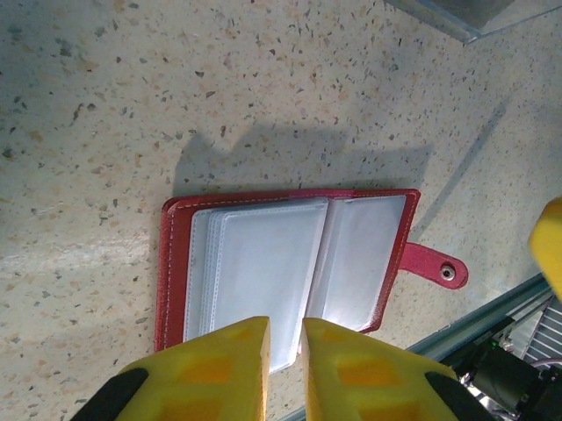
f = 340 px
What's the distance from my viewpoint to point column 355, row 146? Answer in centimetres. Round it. 18cm.
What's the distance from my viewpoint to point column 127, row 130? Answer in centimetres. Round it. 11cm.
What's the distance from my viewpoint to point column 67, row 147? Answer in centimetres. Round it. 10cm.
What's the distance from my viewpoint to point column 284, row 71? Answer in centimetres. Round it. 14cm.
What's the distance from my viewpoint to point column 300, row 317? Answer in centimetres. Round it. 18cm.
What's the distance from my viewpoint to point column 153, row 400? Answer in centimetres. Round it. 6cm.
